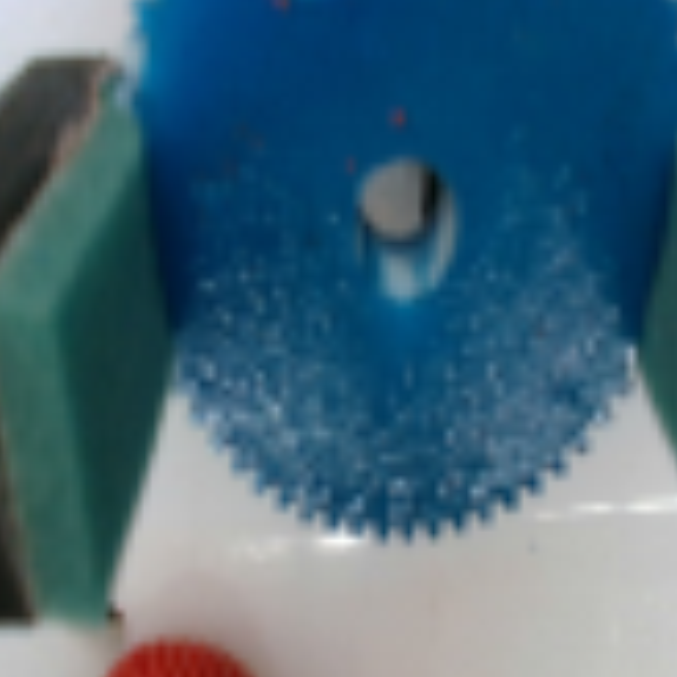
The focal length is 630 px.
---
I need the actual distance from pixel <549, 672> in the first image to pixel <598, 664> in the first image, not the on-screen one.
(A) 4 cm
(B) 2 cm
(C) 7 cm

A

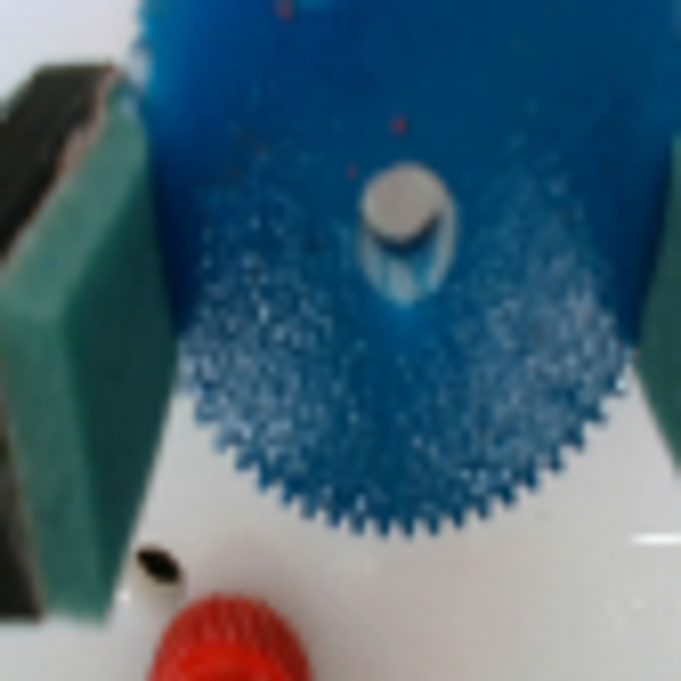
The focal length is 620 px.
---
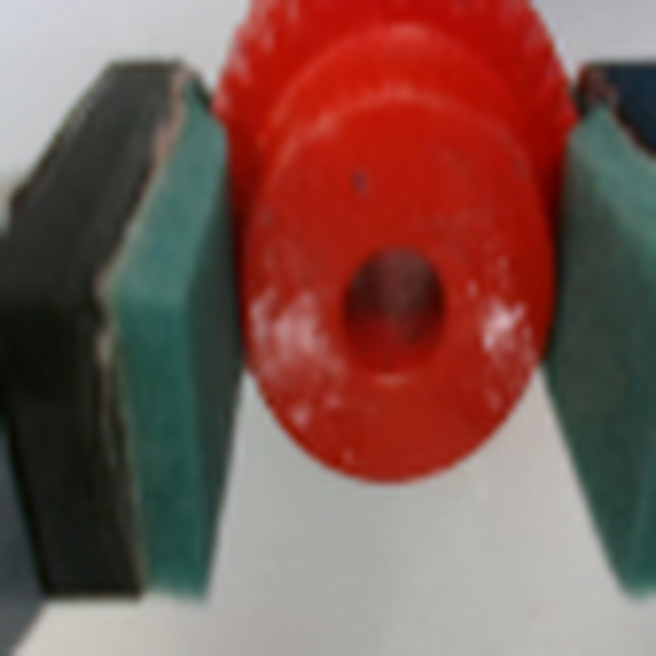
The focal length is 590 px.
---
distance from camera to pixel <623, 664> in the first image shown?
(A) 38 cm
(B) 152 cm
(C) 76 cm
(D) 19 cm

A

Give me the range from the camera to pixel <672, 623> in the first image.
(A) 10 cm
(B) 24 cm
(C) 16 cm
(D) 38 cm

D

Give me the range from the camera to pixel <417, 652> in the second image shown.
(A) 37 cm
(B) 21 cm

A

